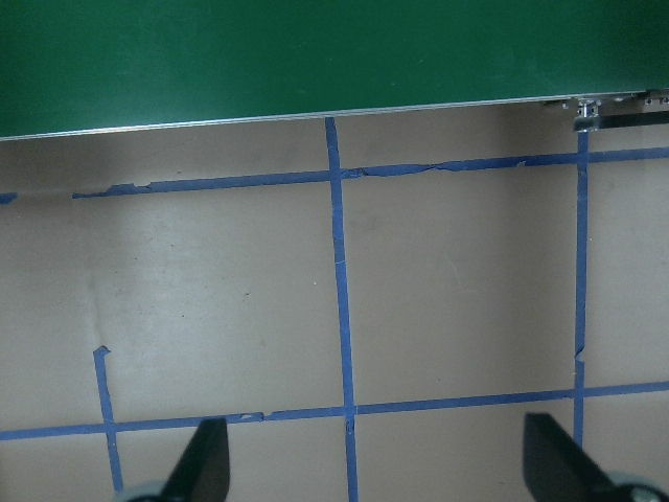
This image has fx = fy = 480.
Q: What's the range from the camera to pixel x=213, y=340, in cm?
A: 48.9 cm
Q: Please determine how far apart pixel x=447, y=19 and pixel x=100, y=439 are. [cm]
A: 51.9 cm
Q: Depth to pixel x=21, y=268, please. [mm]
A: 473 mm
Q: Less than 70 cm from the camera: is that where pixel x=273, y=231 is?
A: yes
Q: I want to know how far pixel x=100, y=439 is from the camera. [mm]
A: 503 mm
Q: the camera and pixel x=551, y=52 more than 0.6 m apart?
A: no
